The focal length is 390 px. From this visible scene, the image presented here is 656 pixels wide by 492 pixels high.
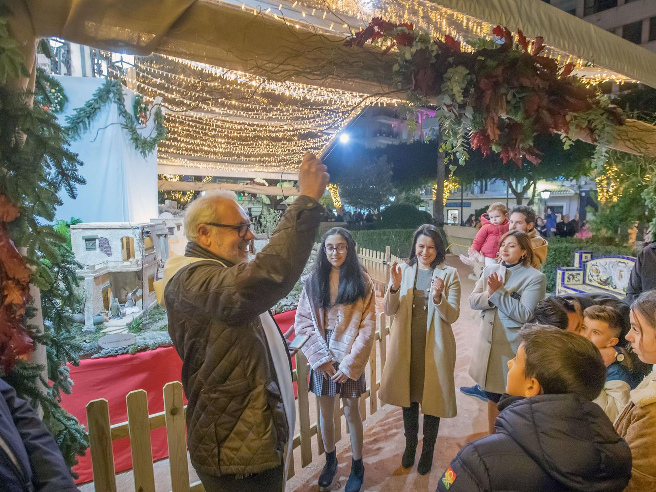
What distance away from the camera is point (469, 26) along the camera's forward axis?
3.07 metres

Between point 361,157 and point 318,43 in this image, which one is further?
point 361,157

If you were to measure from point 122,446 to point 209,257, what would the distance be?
2.45 meters

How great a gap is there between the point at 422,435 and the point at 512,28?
325 centimetres

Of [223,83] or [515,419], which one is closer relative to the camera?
[515,419]

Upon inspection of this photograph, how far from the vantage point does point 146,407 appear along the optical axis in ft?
7.32

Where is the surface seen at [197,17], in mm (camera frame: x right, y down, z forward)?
(-564, -995, 1751)

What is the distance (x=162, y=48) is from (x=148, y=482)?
2.31m

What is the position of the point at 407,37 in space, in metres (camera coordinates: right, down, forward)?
(0.43, -1.12, 2.08)

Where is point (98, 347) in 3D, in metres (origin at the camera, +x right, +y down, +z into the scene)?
(-1.81, 0.81, 3.18)

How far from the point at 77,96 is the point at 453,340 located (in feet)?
17.1

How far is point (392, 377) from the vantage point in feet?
9.41

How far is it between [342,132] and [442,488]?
18.2 ft

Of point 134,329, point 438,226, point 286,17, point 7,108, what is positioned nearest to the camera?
point 7,108

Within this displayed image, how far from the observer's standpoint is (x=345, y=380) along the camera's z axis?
2.65m

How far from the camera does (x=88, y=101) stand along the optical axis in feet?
15.4

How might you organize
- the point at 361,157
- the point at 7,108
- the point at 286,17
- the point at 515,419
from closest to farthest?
the point at 515,419, the point at 7,108, the point at 286,17, the point at 361,157

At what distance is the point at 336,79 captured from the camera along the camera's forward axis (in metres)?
2.13

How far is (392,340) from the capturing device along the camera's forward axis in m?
2.94

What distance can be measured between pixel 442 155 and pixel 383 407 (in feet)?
53.6

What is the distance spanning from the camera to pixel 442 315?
2.75 metres

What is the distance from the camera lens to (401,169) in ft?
69.3

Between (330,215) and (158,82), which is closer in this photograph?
(330,215)
